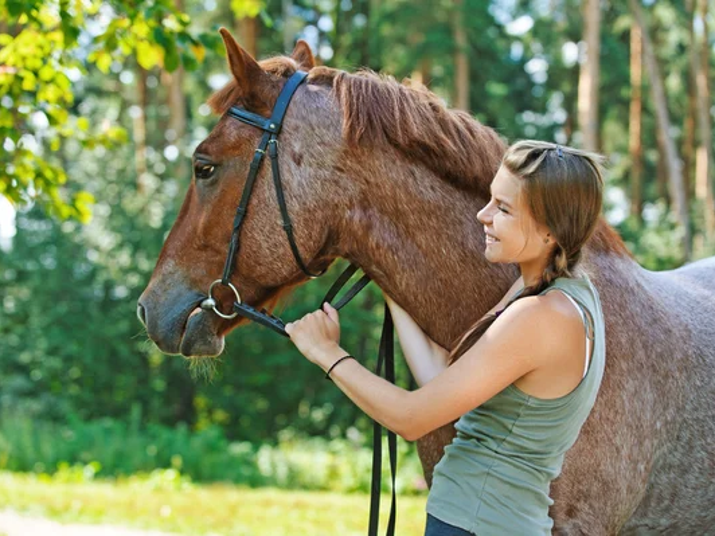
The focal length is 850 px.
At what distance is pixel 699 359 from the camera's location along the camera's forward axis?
10.2 feet

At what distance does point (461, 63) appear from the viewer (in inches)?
813

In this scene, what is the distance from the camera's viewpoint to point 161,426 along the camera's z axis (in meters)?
14.6

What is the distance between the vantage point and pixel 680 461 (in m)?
2.99

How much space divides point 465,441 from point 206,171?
1294 millimetres

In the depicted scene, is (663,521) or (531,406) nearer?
(531,406)

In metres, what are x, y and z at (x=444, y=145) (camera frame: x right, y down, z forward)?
(0.29, -0.40, 2.80)

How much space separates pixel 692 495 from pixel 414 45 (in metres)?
18.4

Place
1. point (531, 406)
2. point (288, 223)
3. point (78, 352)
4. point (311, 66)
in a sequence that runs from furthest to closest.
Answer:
point (78, 352)
point (311, 66)
point (288, 223)
point (531, 406)

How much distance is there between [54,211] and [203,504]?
552 centimetres

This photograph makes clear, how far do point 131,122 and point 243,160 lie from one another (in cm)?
2509

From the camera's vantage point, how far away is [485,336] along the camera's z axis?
2164 mm

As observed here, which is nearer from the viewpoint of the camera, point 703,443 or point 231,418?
point 703,443

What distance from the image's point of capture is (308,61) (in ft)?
10.9

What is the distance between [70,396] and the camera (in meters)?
15.4

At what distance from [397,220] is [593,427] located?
91 cm

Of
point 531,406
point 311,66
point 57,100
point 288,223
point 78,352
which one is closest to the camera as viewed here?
point 531,406

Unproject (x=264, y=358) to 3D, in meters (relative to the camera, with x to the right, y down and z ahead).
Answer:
(-1.72, 1.66, 15.60)

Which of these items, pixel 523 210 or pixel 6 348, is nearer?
pixel 523 210

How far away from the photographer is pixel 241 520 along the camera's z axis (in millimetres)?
8789

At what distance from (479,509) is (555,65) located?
85.4 feet

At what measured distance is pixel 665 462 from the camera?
2.96m

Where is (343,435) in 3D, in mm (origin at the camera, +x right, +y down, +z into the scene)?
(-251, 2981, 15055)
